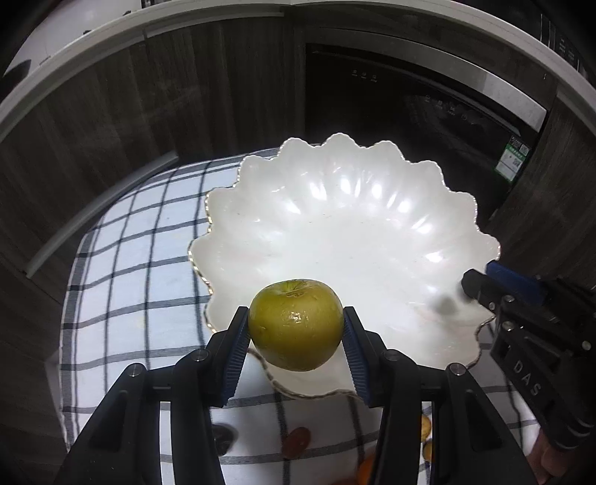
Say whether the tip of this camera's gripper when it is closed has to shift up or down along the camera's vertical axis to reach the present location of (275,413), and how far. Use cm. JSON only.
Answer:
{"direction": "down", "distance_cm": 9.8}

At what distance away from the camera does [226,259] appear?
197 mm

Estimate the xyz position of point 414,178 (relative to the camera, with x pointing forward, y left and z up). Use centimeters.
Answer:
(24.5, -15.0, 9.4)

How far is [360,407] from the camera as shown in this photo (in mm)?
157

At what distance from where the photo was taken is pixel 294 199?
0.269 meters

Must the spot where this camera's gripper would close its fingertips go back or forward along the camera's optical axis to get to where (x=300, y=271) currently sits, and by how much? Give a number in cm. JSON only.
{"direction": "forward", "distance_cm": 9.7}

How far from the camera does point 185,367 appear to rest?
6.3cm

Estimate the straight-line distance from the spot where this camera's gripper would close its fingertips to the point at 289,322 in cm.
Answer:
3.9

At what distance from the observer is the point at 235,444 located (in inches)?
5.40

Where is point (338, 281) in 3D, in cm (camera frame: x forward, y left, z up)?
(22.0, -4.3, -2.7)

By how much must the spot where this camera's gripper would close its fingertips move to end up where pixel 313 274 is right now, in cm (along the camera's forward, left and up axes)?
(9.5, -2.0, 1.5)

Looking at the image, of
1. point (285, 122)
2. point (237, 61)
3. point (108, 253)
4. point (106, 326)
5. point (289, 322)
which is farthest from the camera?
point (285, 122)

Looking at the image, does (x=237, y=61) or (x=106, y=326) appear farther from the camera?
(x=237, y=61)

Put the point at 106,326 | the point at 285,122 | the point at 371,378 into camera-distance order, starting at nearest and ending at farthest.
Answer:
the point at 371,378
the point at 106,326
the point at 285,122

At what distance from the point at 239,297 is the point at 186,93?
0.516 meters

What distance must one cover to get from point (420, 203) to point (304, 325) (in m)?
0.235

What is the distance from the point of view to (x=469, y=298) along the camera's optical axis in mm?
166

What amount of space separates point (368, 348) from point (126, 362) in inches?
9.21

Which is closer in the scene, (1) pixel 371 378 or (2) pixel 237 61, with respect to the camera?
(1) pixel 371 378

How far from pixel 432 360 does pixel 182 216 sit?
321mm

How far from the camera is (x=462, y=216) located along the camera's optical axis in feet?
0.671

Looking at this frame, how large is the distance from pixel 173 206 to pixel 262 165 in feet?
0.490

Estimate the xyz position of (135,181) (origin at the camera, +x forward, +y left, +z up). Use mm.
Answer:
(451, 398, 180)

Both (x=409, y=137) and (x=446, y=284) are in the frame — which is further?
(x=409, y=137)

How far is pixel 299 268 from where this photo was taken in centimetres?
22.9

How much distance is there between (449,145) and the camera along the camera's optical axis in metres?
0.355

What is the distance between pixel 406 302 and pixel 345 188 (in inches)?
6.22
